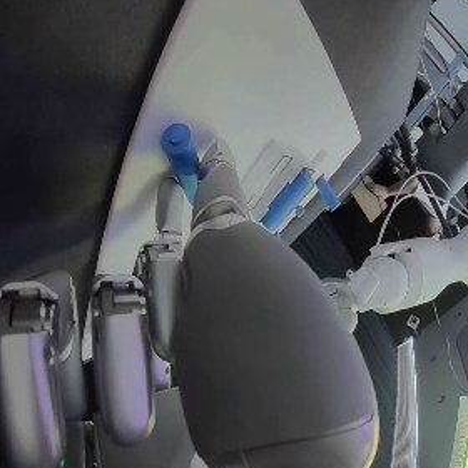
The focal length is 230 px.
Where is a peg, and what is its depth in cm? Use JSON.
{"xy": [179, 154], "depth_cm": 10.4}
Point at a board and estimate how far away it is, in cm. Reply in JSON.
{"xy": [264, 37], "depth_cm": 8.9}
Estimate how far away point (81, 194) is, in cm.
10.1
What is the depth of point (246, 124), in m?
0.133
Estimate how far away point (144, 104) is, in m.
0.086
